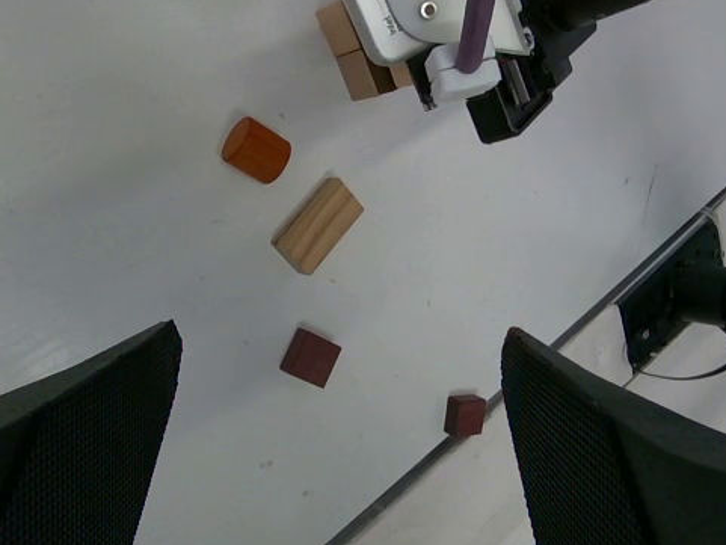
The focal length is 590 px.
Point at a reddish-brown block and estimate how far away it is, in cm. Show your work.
Location: (310, 358)
Opposite edges: (288, 347), (332, 368)
Size in the image = √((332 - 288)² + (368 - 347)²) = 49 px
Actual size ≈ 3.3 cm
Distance from the camera = focal length × actual size / size in the image = 590 × 3.3 / 49 = 39.7 cm
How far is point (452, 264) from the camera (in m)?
0.462
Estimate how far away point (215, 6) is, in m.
0.337
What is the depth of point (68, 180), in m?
0.303
